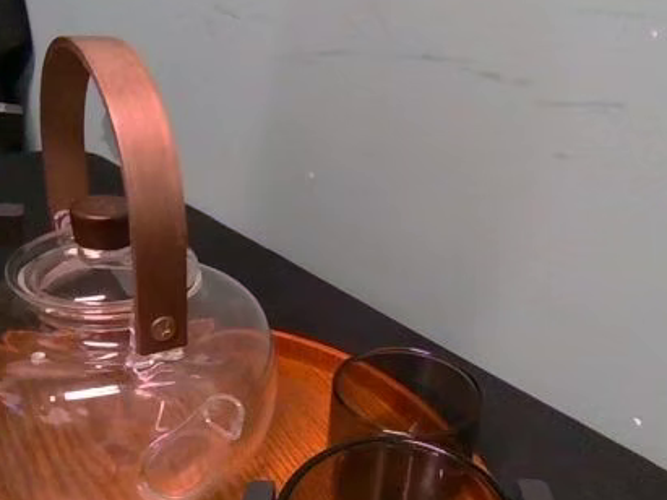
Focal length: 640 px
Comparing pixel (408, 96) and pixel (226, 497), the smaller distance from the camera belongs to pixel (226, 497).
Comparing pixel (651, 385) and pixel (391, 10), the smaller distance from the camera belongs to pixel (651, 385).
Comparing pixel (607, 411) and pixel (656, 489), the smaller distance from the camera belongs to pixel (656, 489).
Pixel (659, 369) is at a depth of 33.9 centimetres.
